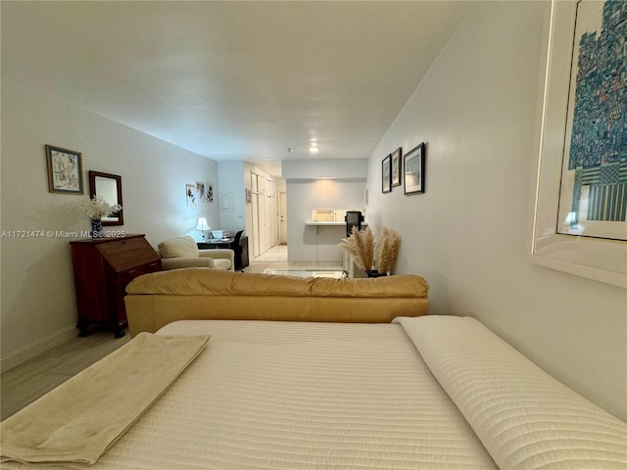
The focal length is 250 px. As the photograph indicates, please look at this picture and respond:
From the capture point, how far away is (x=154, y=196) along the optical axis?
4031mm

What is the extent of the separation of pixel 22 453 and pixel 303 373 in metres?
0.82

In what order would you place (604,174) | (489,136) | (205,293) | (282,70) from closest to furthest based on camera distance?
(604,174) < (489,136) < (205,293) < (282,70)

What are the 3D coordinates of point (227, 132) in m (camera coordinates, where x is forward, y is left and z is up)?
(3.75, 1.29, 1.54)

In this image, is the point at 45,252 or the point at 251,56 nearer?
the point at 251,56

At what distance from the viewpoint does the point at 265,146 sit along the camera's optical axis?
4.65 m

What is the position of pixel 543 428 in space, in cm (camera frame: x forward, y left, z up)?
(62, -57, -48)

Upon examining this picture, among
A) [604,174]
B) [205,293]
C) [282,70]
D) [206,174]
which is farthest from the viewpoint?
[206,174]

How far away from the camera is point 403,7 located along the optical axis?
1.40 m

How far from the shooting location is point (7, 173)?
2141mm

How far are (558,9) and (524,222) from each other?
750 mm

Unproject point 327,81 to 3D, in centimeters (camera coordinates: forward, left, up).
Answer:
(223, -13, 137)

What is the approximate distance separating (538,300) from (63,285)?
388cm

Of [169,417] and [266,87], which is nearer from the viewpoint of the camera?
[169,417]

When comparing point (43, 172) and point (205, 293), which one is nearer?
point (205, 293)

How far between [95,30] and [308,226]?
519cm

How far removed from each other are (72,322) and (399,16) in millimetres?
4018

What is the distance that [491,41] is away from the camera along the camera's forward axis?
1242 mm

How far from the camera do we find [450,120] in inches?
66.6

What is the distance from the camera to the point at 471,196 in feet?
4.67

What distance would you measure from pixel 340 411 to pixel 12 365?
10.0 feet

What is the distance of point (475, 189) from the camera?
4.54 ft

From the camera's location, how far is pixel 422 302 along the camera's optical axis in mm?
1509
